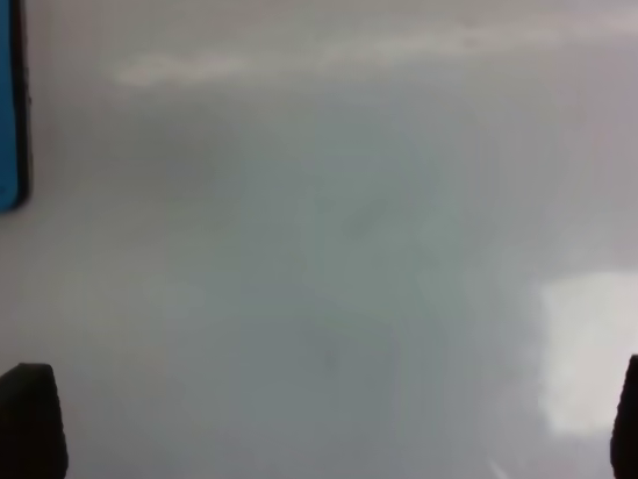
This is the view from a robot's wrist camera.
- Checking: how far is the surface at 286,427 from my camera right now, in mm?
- 331 millimeters
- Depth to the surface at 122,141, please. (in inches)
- 12.9 inches
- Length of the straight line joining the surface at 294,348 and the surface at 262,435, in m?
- 0.044 meters
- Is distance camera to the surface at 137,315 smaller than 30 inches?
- Yep
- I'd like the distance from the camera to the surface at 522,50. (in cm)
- 32.4 centimeters
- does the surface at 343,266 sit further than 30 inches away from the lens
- Nope
